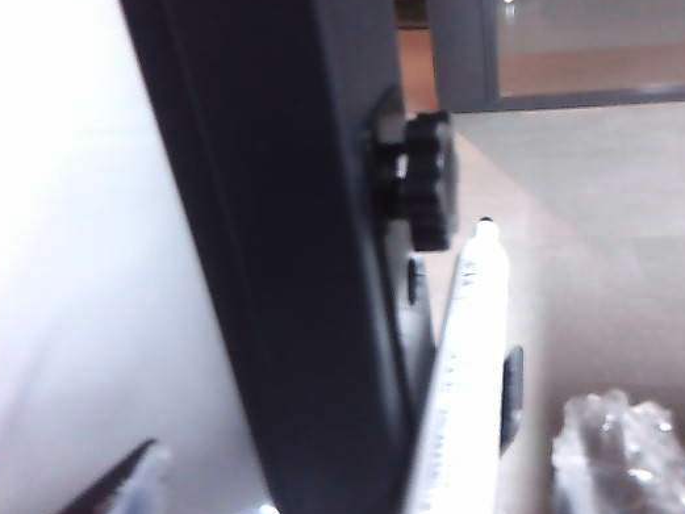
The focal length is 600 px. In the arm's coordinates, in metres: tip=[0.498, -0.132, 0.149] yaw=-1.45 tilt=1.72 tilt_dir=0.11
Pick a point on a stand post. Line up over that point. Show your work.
Stand post: at (292, 228)
Spot straight below the gripper: (360, 445)
Gap right in the picture ≈ -0.005 m
Gap up in the picture ≈ 0.007 m
Picture right, in the arm's axes = (cos(yaw), sin(yaw)) = (cos(-1.45), sin(-1.45)) = (0.121, -0.993)
Picture up, in the arm's axes = (-sin(yaw), cos(yaw)) = (0.993, 0.121)
Move = gap right * picture right + gap up * picture up = -0.005 * (0.121, -0.993) + 0.007 * (0.993, 0.121) = (0.006, 0.006) m
Goal = tip + move = (0.498, -0.132) + (0.006, 0.006) = (0.504, -0.126) m
Distance to move = sqrt(0.006^2 + 0.006^2) = 0.008 m
Already lined up (within 0.02 m)? 0.008 < 0.02, so yes
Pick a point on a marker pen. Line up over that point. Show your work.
Marker pen: at (464, 372)
Spot straight below the gripper: (360, 445)
Gap right in the picture ≈ 0.018 m
Gap up in the picture ≈ 0.023 m
Picture right, in the arm's axes = (cos(yaw), sin(yaw)) = (cos(-1.45), sin(-1.45)) = (0.121, -0.993)
Picture up, in the arm's axes = (-sin(yaw), cos(yaw)) = (0.993, 0.121)
Move = gap right * picture right + gap up * picture up = 0.018 * (0.121, -0.993) + 0.023 * (0.993, 0.121) = (0.025, -0.015) m
Goal = tip + move = (0.498, -0.132) + (0.025, -0.015) = (0.523, -0.147) m
Distance to move = sqrt(0.025^2 + (-0.015)^2) = 0.029 m
Already lined up (within 0.02 m)? 0.029 >= 0.02, so no
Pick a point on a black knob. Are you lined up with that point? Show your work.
Black knob: at (417, 178)
Spot straight below the gripper: (360, 445)
Gap right in the picture ≈ 0.014 m
Gap up in the picture ≈ 0.012 m
Picture right, in the arm's axes = (cos(yaw), sin(yaw)) = (cos(-1.45), sin(-1.45)) = (0.121, -0.993)
Picture up, in the arm's axes = (-sin(yaw), cos(yaw)) = (0.993, 0.121)
Move = gap right * picture right + gap up * picture up = 0.014 * (0.121, -0.993) + 0.012 * (0.993, 0.121) = (0.014, -0.012) m
Goal = tip + move = (0.498, -0.132) + (0.014, -0.012) = (0.512, -0.144) m
Distance to move = sqrt(0.014^2 + (-0.012)^2) = 0.018 m
Lined up (within 0.02 m)? 0.018 < 0.02, so yes
